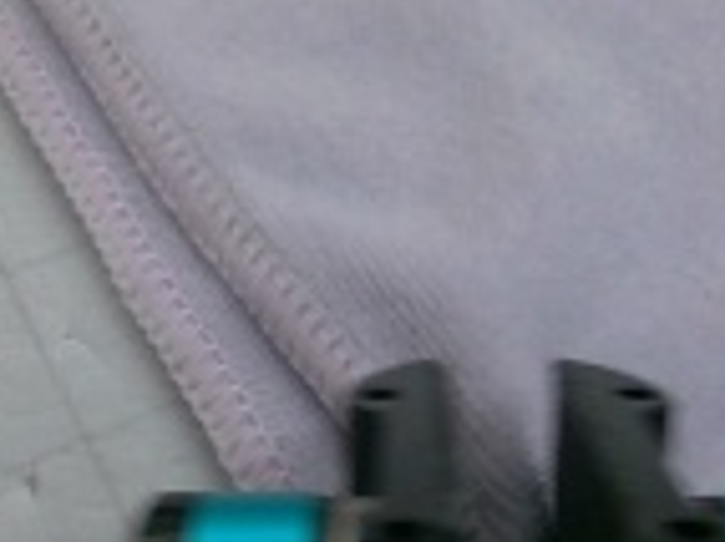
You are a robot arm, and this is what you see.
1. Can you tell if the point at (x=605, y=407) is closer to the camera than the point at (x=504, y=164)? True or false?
True
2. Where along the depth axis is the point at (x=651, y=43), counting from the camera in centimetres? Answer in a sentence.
The camera's distance to the point at (x=651, y=43) comes out to 15.7 centimeters.
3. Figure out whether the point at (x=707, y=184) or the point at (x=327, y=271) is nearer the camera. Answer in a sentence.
Of the point at (x=327, y=271) and the point at (x=707, y=184), the shallower in depth is the point at (x=327, y=271).
